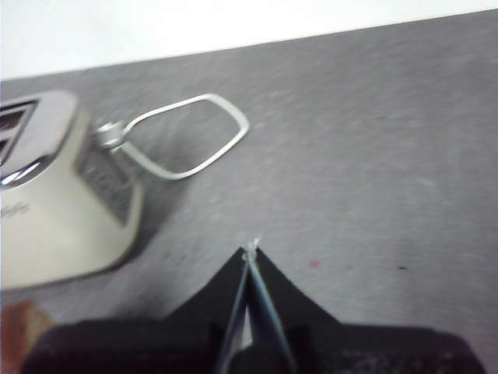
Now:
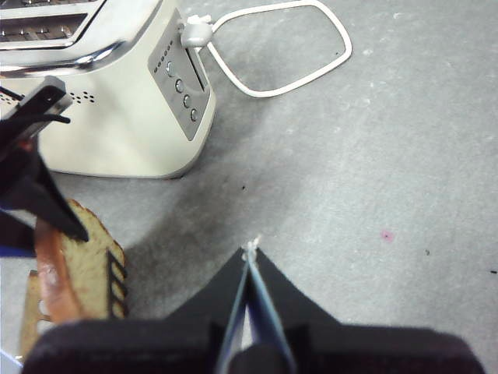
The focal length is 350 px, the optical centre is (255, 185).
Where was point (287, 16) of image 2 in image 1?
[187, 111]
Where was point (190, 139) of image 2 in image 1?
[123, 227]
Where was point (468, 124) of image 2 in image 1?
[349, 160]
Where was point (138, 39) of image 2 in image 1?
[60, 151]
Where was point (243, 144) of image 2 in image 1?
[174, 221]
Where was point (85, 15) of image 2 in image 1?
[7, 140]
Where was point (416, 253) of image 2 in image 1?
[340, 270]
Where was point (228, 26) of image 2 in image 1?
[140, 127]
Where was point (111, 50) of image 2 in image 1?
[37, 164]
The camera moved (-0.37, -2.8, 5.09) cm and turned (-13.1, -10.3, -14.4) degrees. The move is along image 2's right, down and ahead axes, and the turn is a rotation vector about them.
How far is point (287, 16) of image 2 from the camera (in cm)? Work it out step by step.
Same point in image 1: (187, 111)
Lens distortion: small
With the camera's turn undone = (187, 111) rotated by (13.1, 10.3, 14.4) degrees = (280, 16)
Disparity in x = 280 - 287 = -7 px, too small to triangulate
Depth ≈ 56.7 cm
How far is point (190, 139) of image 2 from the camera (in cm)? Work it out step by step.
Same point in image 1: (123, 227)
Lens distortion: small
With the camera's turn undone = (123, 227) rotated by (13.1, 10.3, 14.4) degrees = (194, 122)
Disparity in y = 122 - 139 = -17 px
Pixels from centre = 122 - 185 = -63 px
Depth = (focal length * move down - pixels from centre * move ahead) / disparity = (350 * (-2.8) - (-63) * 5.09) / (-17) = (-980 - (-320.67)) / (-17) = -659.33 / (-17) = 38.8 cm
